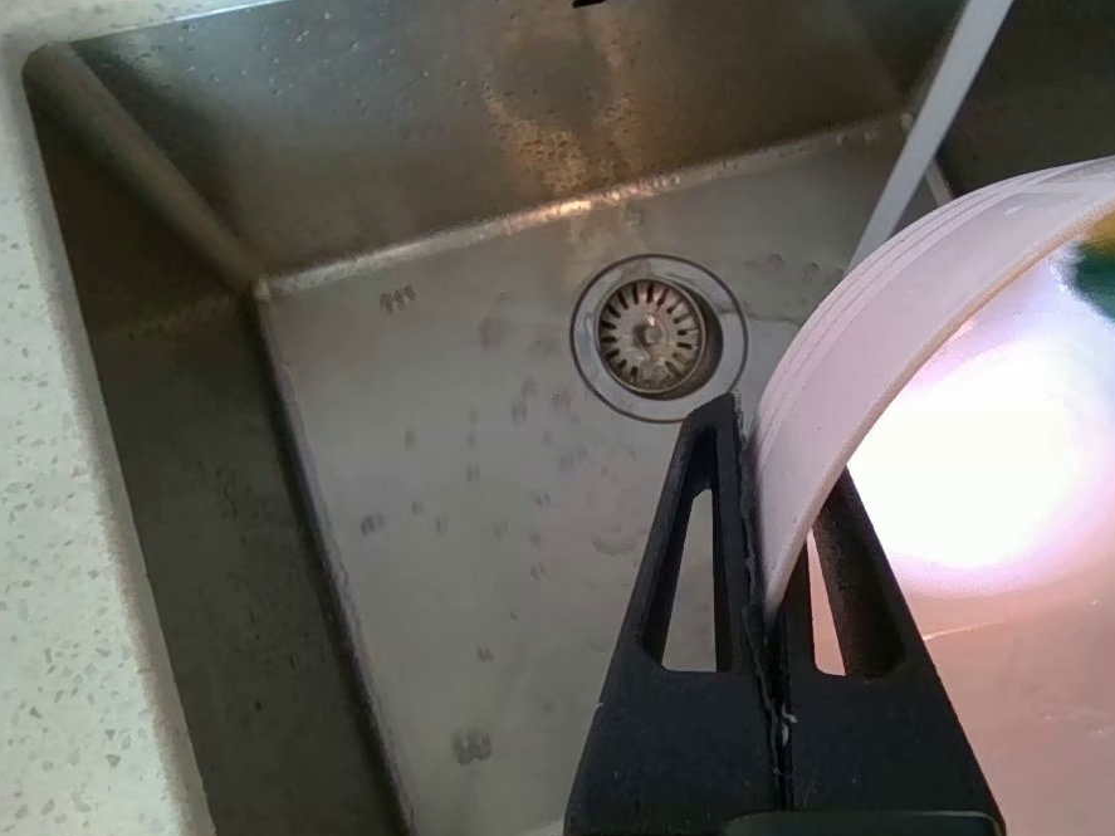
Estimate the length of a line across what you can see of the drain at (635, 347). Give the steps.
True size ≈ 11.4 cm
Endpoints: (585, 378), (729, 293)
Size in the image = √((729 - 585)² + (378 - 293)²) = 167 px
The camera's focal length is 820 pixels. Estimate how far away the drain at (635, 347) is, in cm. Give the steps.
Depth = focal length × true size / size in the image = 820 × 11.4 / 167 = 56.0 cm
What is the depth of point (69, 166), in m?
0.322
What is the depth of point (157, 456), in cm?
32.0
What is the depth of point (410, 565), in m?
0.493
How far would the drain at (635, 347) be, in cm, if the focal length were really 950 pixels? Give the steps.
Depth = focal length × true size / size in the image = 950 × 11.4 / 167 = 64.9 cm
